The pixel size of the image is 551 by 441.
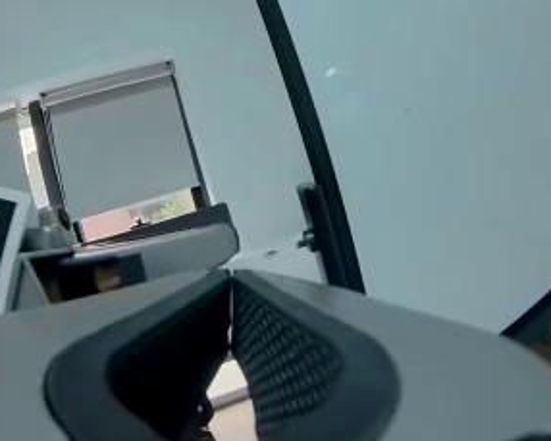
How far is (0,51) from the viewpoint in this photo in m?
0.873

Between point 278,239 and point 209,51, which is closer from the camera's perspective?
point 209,51

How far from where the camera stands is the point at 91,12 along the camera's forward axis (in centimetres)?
99.2

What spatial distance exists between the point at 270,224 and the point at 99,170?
0.911 m

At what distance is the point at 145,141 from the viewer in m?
1.310

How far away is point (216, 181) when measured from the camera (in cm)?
139.6

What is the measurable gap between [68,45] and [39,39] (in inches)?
6.48

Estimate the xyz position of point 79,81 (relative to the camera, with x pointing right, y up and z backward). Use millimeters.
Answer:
(-961, 640, -1111)

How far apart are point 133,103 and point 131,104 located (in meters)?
0.014

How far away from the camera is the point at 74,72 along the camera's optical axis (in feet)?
3.426

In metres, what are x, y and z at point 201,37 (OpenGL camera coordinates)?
(-0.355, 0.899, -1.216)

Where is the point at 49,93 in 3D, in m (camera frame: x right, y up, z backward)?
(-1.116, 0.571, -1.071)

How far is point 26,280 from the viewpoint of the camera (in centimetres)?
12.1

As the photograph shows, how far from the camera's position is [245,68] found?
1.330 m

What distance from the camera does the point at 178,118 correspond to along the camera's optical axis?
1339mm

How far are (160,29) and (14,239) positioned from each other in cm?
144.7

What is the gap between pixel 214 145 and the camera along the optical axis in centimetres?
135.8

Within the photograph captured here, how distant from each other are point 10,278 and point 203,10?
5.066ft

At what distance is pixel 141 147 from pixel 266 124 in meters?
0.651
